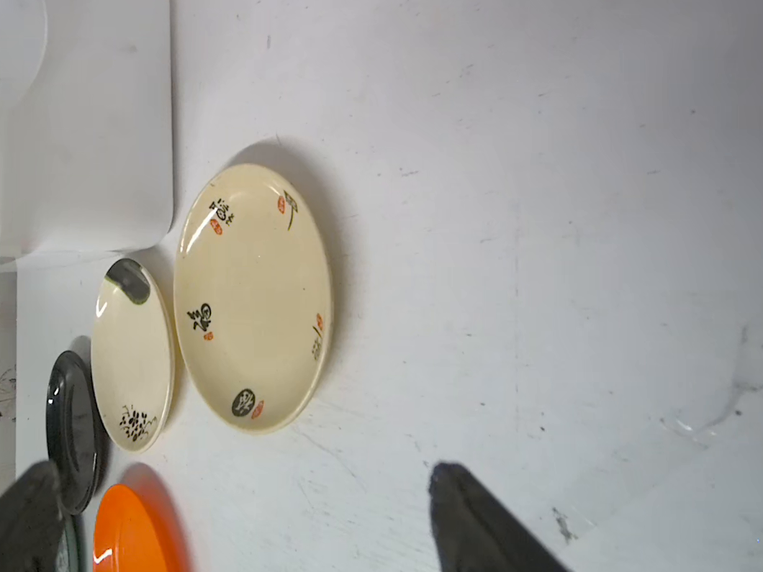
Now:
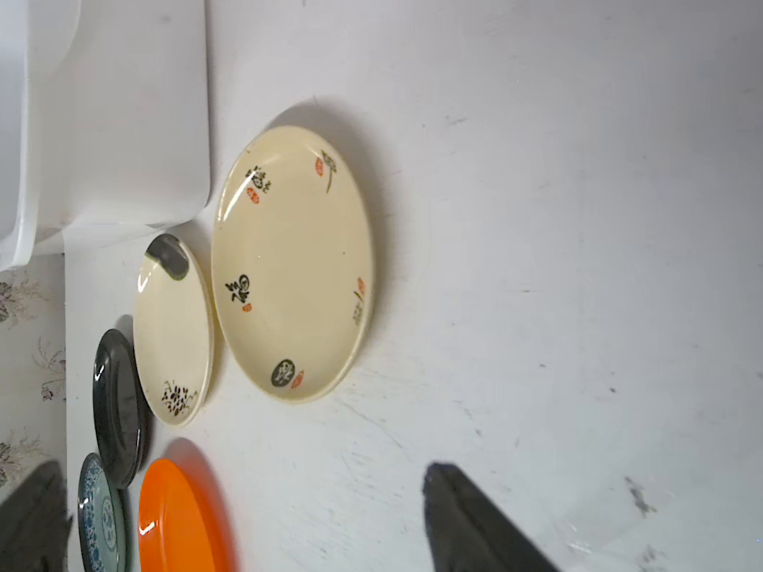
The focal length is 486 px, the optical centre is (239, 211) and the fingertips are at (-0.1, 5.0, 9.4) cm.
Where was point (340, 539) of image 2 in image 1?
[296, 565]
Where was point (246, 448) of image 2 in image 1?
[205, 475]
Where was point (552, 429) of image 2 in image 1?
[490, 463]
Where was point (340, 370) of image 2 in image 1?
[300, 402]
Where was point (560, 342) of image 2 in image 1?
[498, 383]
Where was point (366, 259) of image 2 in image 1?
[325, 297]
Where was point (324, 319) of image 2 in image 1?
[284, 351]
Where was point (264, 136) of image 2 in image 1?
[228, 171]
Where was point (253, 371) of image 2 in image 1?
[214, 400]
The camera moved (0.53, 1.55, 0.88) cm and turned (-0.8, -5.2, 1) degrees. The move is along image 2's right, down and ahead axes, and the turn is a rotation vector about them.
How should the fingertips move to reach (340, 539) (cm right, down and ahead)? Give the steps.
In image 1: (296, 565)
Lens distortion: small, but non-square pixels can throw off triangulation
Depth ≈ 26.2 cm
Right of the camera ≈ 5.4 cm
Down from the camera ≈ 16.7 cm
Offset = (right, down, depth) - fingertips = (5.4, 16.7, 26.2) - (-0.1, 5.0, 9.4) = (5.5, 11.7, 16.8) cm
Between the fingers? no
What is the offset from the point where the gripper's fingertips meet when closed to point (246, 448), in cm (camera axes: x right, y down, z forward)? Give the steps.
In image 1: (205, 475)
Lens distortion: small, but non-square pixels can throw off triangulation
Depth ≈ 34.0 cm
Right of the camera ≈ 0.5 cm
Down from the camera ≈ 15.6 cm
Offset = (right, down, depth) - fingertips = (0.5, 15.6, 34.0) - (-0.1, 5.0, 9.4) = (0.6, 10.6, 24.6) cm
Between the fingers? no
